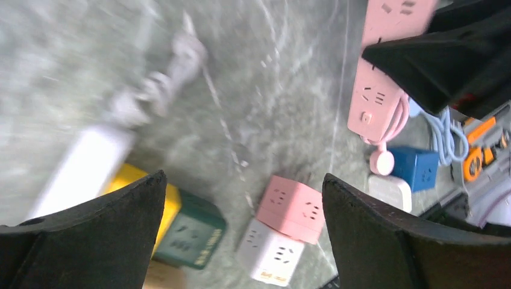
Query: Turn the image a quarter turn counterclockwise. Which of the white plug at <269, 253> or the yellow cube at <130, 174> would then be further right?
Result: the white plug
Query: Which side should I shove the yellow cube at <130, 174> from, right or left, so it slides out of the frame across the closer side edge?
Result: right
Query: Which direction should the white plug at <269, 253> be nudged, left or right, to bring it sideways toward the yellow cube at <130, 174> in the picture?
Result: left
